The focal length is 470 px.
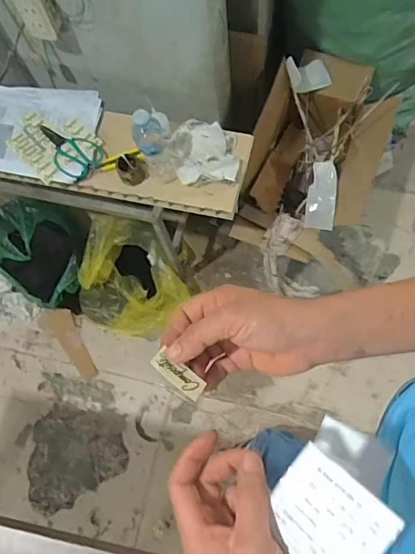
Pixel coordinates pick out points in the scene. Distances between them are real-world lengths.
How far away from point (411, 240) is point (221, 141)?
0.792 meters

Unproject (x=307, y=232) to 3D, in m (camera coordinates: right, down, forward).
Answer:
(0.272, -0.122, 1.252)

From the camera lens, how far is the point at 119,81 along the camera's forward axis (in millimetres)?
1239

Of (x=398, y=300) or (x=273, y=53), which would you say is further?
(x=273, y=53)

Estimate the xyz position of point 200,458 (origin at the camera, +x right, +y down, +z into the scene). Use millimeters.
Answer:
(-5, 147, 383)

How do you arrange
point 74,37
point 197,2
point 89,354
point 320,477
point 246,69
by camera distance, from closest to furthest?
point 320,477 < point 197,2 < point 74,37 < point 246,69 < point 89,354

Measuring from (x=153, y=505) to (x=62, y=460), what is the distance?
0.294 m

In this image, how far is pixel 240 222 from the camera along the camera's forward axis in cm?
125.8

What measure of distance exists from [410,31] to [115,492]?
5.120 feet

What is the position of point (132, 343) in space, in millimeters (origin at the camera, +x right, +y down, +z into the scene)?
(-233, 209, 1487)

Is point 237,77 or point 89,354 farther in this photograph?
point 89,354

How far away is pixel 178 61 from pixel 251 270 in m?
0.665

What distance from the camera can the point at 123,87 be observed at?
4.111ft

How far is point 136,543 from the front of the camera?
1323mm

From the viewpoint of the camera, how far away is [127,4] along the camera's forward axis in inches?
39.56

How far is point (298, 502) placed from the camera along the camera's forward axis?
341 mm

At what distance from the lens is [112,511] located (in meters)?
1.338

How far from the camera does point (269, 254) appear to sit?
1256mm

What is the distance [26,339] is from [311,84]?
1173 millimetres

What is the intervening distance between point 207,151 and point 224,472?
0.766 m

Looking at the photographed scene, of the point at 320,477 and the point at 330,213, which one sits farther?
the point at 330,213

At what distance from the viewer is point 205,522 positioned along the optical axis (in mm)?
358

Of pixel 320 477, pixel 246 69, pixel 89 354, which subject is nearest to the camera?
pixel 320 477
